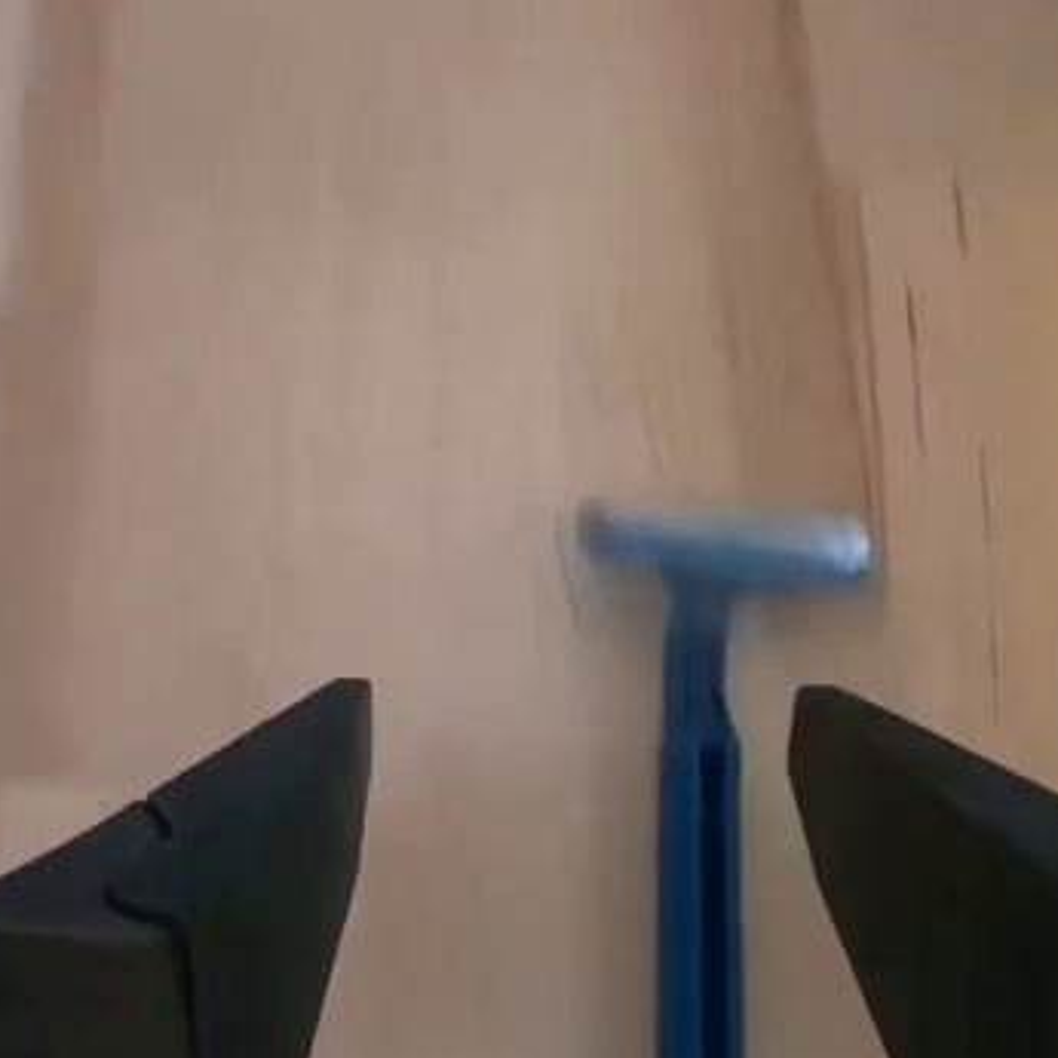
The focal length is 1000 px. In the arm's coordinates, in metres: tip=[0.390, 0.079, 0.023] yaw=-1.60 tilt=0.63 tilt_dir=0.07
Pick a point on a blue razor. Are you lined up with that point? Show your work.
Blue razor: pixel (700, 682)
Where the gripper would land if lowered straight down: (597, 741)
Error right in the image ≈ 0.015 m
Error up in the image ≈ 0.008 m
Image right, in the arm's axes = (cos(yaw), sin(yaw)) = (cos(-1.60), sin(-1.60)) = (-0.029, -1.000)
Image up, in the arm's axes = (-sin(yaw), cos(yaw)) = (1.000, -0.029)
Move = error right × image right + error up × image up = 0.015 × (-0.029, -1.000) + 0.008 × (1.000, -0.029) = (0.008, -0.015) m
Target = tip + move = (0.390, 0.079) + (0.008, -0.015) = (0.398, 0.064) m
Distance to move = √(0.008² + (-0.015)²) = 0.017 m
Lined up (within 0.02 m)? 0.017 < 0.02, so yes
